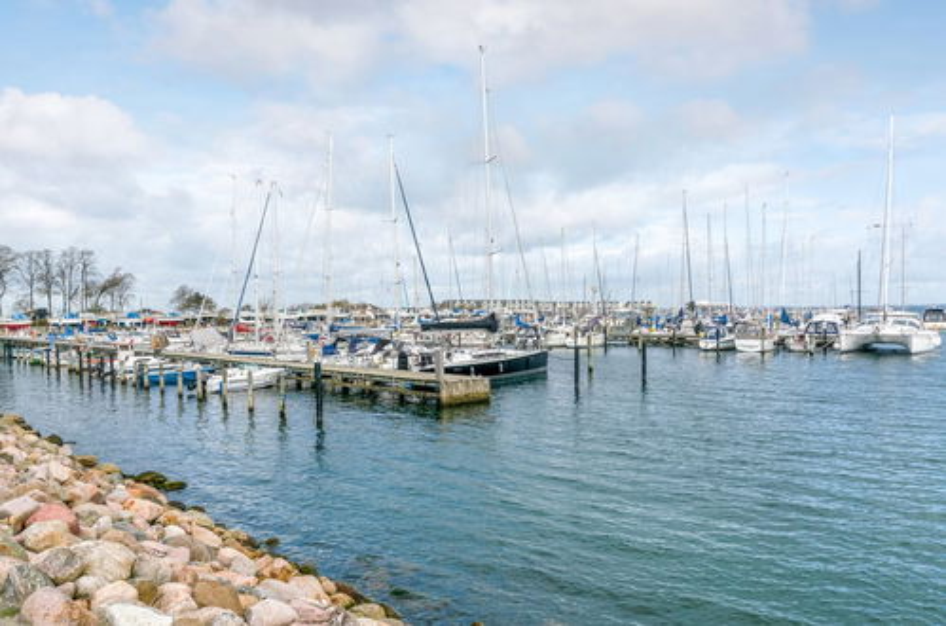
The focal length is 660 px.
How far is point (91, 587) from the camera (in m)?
7.564
